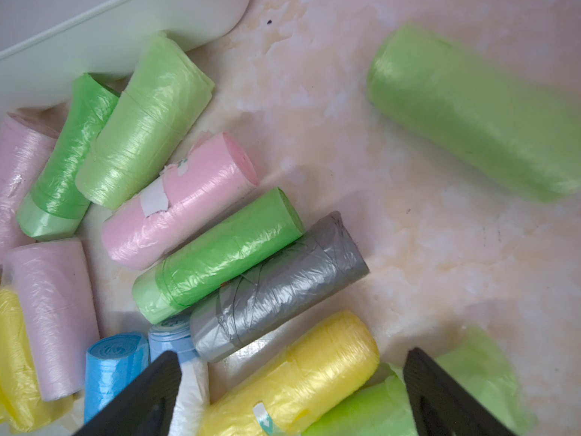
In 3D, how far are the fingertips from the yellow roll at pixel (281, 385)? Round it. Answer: approx. 10 centimetres
